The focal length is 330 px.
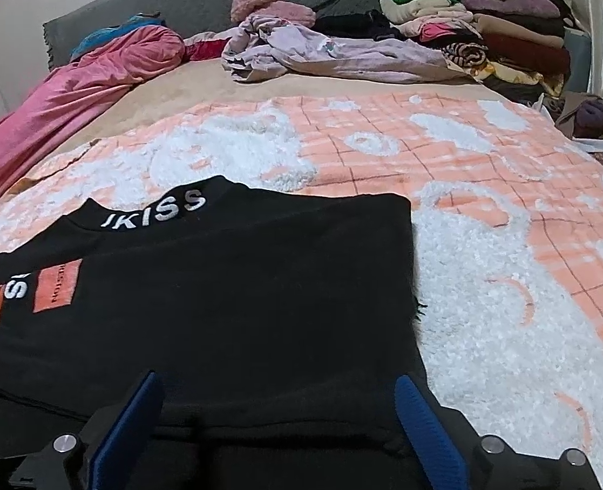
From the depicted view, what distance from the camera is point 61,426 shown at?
117 millimetres

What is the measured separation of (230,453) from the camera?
11.5cm

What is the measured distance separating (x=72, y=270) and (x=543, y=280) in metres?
0.34

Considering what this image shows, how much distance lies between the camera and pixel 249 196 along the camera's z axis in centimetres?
25.4

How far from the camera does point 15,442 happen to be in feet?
0.35

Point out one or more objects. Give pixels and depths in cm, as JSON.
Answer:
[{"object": "sweatshirt", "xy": [239, 288], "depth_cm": 18.3}]

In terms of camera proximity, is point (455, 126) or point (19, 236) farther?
point (455, 126)

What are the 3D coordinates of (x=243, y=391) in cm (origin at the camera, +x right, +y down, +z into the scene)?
(-2.6, 6.5, 13.6)

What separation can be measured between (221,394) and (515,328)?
163 millimetres

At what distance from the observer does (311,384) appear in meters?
0.14

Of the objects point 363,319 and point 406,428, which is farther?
point 363,319

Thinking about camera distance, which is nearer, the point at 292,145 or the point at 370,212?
the point at 370,212

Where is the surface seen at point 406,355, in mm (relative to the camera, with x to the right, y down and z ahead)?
(49, 49, 139)

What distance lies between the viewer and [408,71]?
24.93 inches

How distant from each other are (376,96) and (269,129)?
23.8 centimetres

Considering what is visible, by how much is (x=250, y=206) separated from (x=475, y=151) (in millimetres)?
269

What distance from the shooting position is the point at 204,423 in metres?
0.12

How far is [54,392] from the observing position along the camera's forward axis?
0.13m
